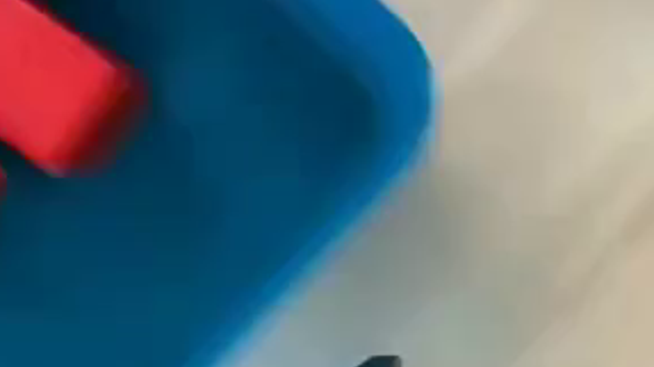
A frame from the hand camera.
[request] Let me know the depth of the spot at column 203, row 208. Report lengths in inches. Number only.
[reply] 8.5
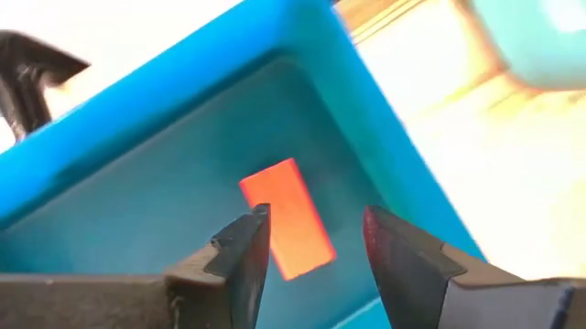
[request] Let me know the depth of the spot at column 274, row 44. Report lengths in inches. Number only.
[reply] 6.8
